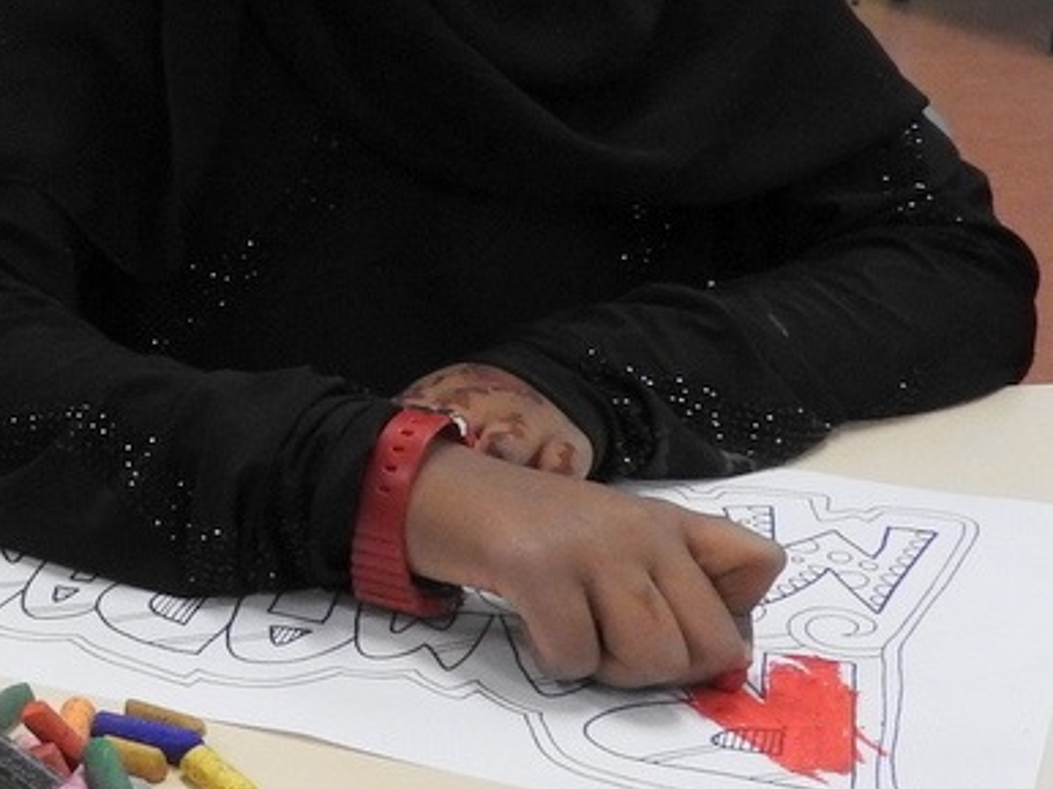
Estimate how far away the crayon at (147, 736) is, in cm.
67.2
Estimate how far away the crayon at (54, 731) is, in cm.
66.7
